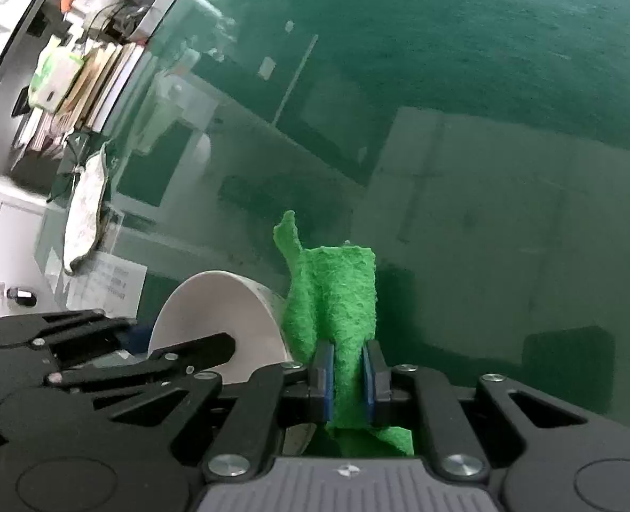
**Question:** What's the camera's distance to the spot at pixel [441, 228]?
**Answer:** 18.8 centimetres

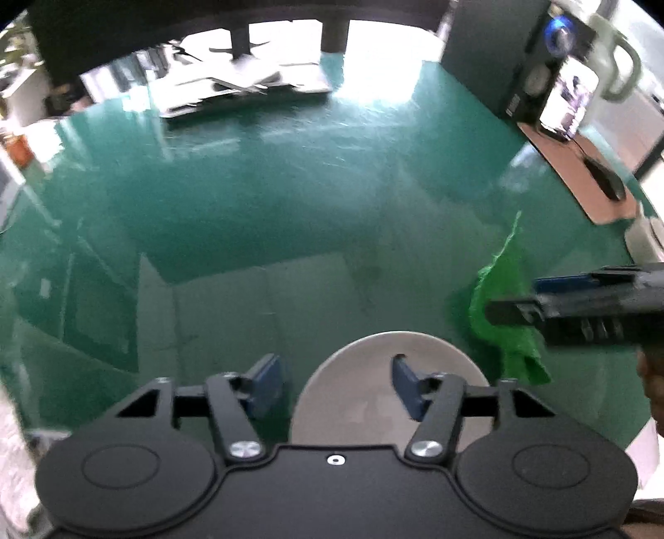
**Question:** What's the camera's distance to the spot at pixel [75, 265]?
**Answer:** 21.4 centimetres

